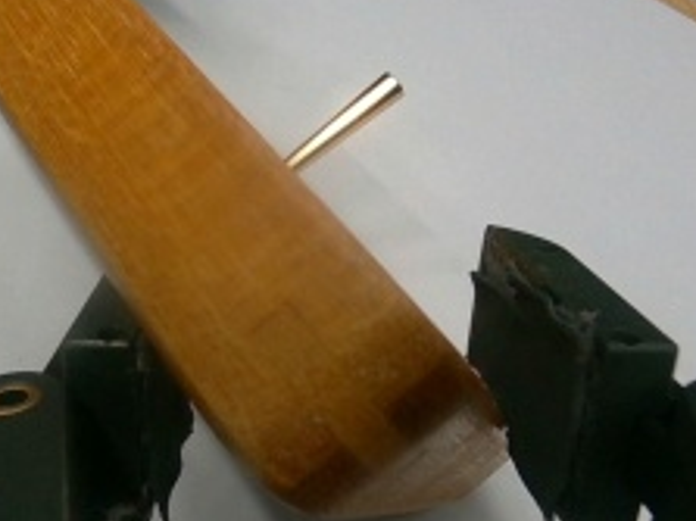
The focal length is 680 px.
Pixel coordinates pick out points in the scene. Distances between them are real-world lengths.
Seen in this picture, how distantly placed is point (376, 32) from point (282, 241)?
9.41 inches

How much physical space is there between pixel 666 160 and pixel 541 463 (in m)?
0.236

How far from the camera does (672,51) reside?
1.174 ft

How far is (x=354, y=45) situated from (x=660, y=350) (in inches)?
9.32

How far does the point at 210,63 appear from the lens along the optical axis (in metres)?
0.251

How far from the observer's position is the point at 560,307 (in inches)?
3.20

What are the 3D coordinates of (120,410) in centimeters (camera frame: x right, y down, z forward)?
(-2.5, 1.6, 7.2)

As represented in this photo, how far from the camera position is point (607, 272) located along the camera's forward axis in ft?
0.757

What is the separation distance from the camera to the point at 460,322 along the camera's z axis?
0.655 feet

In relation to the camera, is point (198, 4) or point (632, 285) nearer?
point (632, 285)

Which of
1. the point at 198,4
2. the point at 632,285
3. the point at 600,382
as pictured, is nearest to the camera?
the point at 600,382

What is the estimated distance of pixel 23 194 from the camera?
0.187 metres

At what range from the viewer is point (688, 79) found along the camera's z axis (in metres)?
0.341

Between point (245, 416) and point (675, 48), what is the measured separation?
35.9cm

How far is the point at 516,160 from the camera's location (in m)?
0.259

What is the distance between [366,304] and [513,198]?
17.7 centimetres

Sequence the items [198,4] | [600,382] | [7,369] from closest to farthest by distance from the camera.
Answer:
[600,382] < [7,369] < [198,4]

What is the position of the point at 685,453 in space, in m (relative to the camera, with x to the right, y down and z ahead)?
(0.032, 0.018, 0.068)

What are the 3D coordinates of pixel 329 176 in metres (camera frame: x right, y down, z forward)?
(-0.007, -0.028, 0.226)

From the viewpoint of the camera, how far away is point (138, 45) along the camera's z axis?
0.090m

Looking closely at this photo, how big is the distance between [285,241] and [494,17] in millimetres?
291

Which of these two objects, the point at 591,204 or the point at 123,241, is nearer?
the point at 123,241

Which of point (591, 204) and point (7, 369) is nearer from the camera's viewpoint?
point (7, 369)
